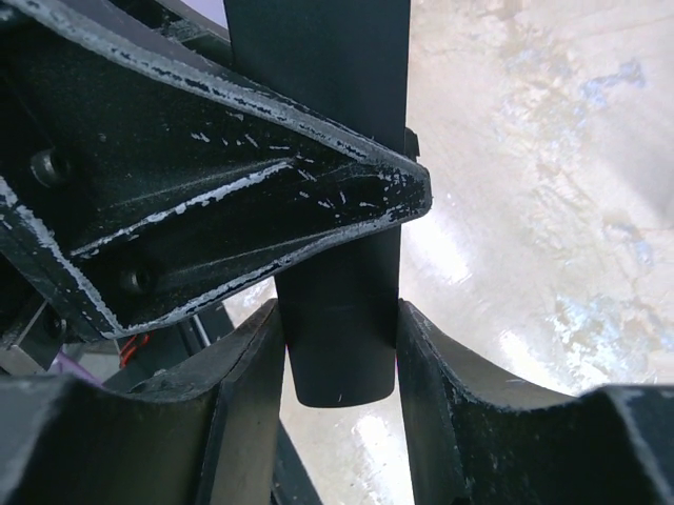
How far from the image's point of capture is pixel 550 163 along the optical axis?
14.96 inches

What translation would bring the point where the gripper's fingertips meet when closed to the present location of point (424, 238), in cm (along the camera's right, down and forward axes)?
(7.7, -3.7, 24.4)

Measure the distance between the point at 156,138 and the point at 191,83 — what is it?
15 millimetres

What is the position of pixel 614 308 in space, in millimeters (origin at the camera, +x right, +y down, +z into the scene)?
(220, 41, 335)

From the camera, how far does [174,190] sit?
0.09 meters

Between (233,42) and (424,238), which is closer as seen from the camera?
(233,42)

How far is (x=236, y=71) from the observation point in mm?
89

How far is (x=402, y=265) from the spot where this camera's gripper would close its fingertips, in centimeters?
24.9

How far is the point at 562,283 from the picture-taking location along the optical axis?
351 millimetres

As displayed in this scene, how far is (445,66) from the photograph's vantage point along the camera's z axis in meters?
0.43

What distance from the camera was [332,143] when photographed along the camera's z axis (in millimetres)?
87

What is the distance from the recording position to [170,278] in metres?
0.10

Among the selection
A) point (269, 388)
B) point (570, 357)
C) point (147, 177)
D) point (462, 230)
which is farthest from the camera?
point (462, 230)

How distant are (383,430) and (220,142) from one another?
1.081ft

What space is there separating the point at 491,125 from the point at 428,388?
1.220 feet

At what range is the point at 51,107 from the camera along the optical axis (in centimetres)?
7.5

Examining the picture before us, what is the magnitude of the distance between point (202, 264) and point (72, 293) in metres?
0.03

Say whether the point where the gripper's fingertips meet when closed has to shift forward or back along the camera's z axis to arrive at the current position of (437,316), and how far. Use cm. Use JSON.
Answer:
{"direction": "forward", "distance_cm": 22.2}

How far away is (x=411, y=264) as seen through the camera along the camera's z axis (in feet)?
1.28

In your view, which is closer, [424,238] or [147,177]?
[147,177]

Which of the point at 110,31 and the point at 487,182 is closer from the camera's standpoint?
the point at 110,31

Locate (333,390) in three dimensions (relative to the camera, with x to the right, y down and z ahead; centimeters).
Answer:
(-0.4, 4.8, 14.9)

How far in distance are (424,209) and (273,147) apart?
0.129 ft

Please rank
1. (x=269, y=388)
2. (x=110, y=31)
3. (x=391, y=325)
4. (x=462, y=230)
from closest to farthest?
1. (x=110, y=31)
2. (x=269, y=388)
3. (x=391, y=325)
4. (x=462, y=230)

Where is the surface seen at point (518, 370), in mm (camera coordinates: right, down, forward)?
(144, 93, 342)

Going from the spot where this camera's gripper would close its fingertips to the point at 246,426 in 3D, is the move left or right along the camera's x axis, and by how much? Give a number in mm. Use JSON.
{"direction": "left", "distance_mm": 20}

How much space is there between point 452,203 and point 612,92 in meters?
0.18
